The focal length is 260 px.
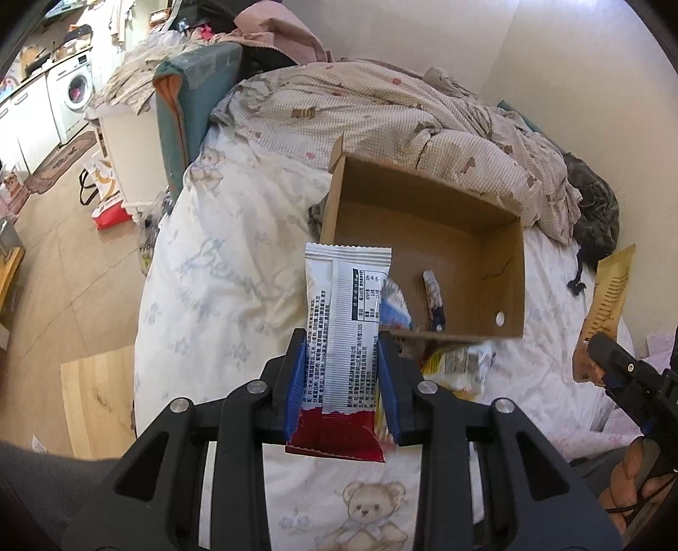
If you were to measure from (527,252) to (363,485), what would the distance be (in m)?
0.604

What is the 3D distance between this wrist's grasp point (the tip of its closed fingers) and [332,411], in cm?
4.1

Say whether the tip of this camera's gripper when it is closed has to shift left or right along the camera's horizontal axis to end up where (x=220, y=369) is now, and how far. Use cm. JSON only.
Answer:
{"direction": "left", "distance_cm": 13.2}

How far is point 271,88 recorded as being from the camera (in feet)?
1.956

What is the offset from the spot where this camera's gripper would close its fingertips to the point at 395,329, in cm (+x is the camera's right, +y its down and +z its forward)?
(5.5, 2.3, 12.2)

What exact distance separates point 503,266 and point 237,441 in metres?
0.409

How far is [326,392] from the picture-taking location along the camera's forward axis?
0.334ft

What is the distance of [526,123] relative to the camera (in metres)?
0.942

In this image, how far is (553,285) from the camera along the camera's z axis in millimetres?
476

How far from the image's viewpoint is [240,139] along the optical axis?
1.632 feet

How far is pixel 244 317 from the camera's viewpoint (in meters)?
0.296

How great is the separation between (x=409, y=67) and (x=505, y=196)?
4.432 feet

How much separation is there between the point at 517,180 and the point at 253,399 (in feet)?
2.077

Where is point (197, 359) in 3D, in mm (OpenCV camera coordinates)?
(-162, 99, 251)

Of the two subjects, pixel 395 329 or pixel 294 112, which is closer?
pixel 395 329

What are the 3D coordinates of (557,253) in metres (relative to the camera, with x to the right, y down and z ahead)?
(0.666, -0.056, 0.597)

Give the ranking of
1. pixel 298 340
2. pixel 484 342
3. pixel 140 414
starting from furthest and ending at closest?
1. pixel 484 342
2. pixel 140 414
3. pixel 298 340

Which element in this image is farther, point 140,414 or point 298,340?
point 140,414

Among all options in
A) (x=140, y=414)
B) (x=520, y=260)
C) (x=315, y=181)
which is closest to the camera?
(x=140, y=414)

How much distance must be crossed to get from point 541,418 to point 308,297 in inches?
17.88

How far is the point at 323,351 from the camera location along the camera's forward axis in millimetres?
110

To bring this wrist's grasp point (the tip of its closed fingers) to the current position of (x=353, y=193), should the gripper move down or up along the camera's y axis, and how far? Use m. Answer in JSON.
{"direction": "up", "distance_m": 0.142}

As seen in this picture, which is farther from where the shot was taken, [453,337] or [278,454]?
[453,337]

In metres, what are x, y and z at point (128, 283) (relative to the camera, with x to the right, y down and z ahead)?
(-0.751, 0.042, 0.699)

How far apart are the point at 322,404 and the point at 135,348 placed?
0.292m

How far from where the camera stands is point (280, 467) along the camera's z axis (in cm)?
20.7

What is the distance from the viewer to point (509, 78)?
106.5 centimetres
